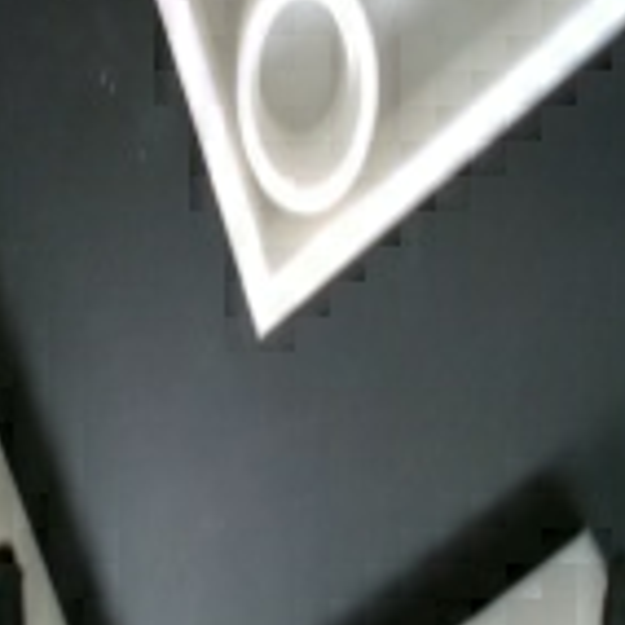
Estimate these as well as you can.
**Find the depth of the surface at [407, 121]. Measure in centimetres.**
17.5 cm

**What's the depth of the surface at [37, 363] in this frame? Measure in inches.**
7.4 in

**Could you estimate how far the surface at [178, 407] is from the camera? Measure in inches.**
7.8 in

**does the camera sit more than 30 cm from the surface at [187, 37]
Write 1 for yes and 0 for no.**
0

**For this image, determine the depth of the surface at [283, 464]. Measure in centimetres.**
20.5 cm

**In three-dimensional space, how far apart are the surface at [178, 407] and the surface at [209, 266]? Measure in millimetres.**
25 mm

